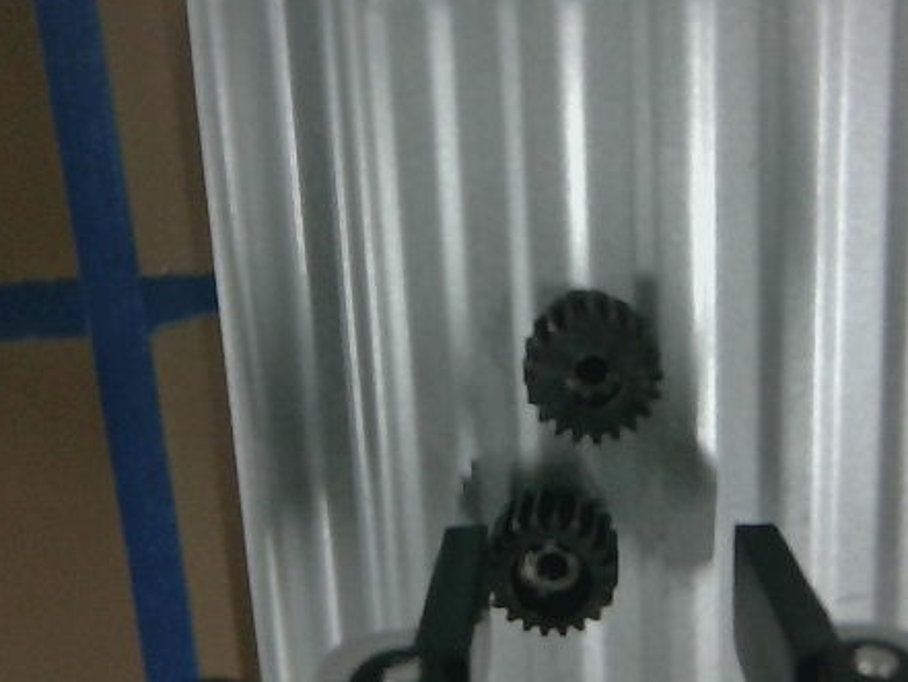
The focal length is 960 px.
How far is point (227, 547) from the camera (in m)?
0.169
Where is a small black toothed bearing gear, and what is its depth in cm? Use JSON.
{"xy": [552, 557], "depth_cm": 15.6}
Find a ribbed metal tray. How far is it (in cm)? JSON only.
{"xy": [795, 50], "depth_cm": 14.8}
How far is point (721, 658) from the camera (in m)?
0.169
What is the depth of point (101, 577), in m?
0.171
